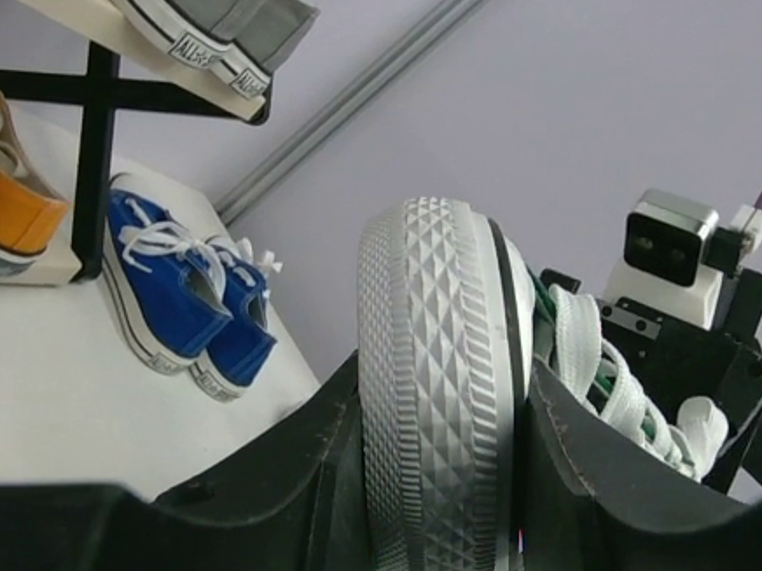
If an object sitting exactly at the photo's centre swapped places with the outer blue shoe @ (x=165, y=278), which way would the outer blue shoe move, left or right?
right
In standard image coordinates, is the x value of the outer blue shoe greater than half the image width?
no
